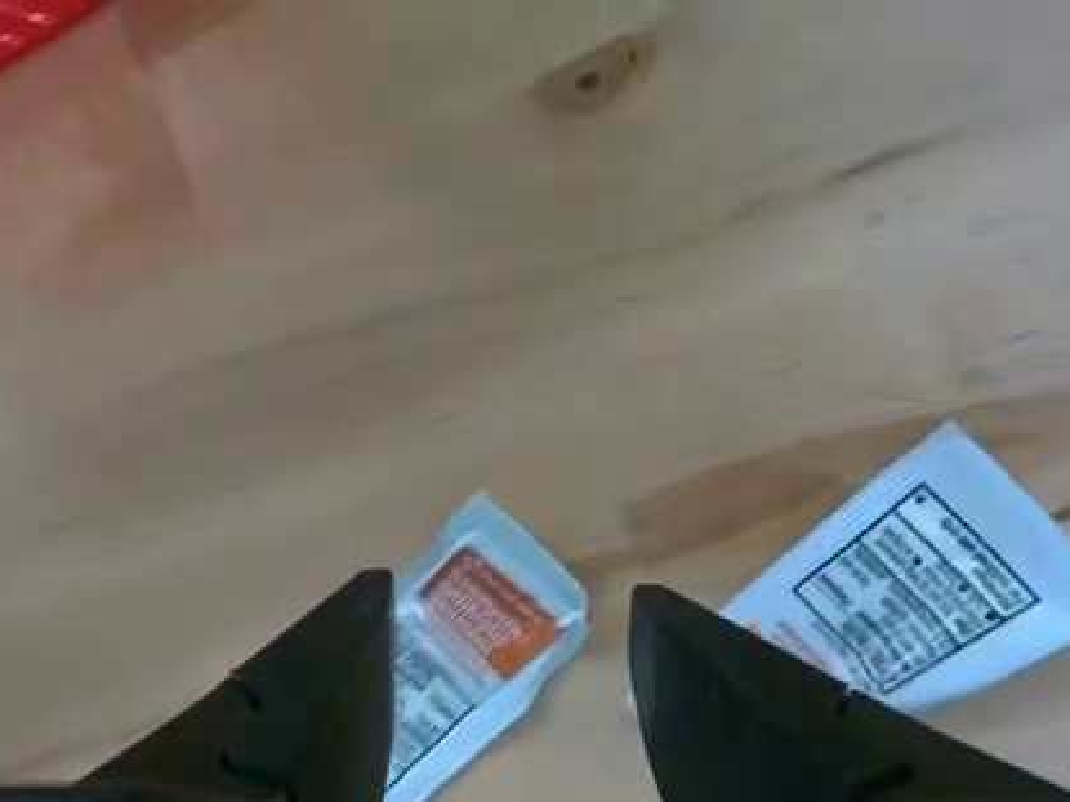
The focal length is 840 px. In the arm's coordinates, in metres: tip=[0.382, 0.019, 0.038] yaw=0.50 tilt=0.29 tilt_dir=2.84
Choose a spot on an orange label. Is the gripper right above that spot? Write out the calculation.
Orange label: pixel (478, 604)
Going straight down, the gripper lands at: (534, 566)
Error right in the picture ≈ -0.010 m
Error up in the picture ≈ -0.007 m
Picture right, in the arm's axes = (cos(yaw), sin(yaw)) = (cos(0.50), sin(0.50)) = (0.878, 0.479)
Picture up, in the arm's axes = (-sin(yaw), cos(yaw)) = (-0.479, 0.878)
Move = error right × picture right + error up × picture up = -0.010 × (0.878, 0.479) + (-0.007) × (-0.479, 0.878) = (-0.005, -0.011) m
Target = tip + move = (0.382, 0.019) + (-0.005, -0.011) = (0.377, 0.008) m
Length of the move = √((-0.005)² + (-0.011)²) = 0.012 m
Lined up (within 0.02 m)? 0.012 < 0.02, so yes
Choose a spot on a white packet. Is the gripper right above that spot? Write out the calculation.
White packet: pixel (937, 589)
Going straight down, the gripper lands at: (534, 566)
Error right in the picture ≈ 0.059 m
Error up in the picture ≈ 0.001 m
Picture right, in the arm's axes = (cos(yaw), sin(yaw)) = (cos(0.50), sin(0.50)) = (0.878, 0.479)
Picture up, in the arm's axes = (-sin(yaw), cos(yaw)) = (-0.479, 0.878)
Move = error right × picture right + error up × picture up = 0.059 × (0.878, 0.479) + 0.001 × (-0.479, 0.878) = (0.051, 0.029) m
Target = tip + move = (0.382, 0.019) + (0.051, 0.029) = (0.433, 0.048) m
Length of the move = √(0.051² + 0.029²) = 0.059 m
Lined up (within 0.02 m)? 0.059 ≥ 0.02, so no
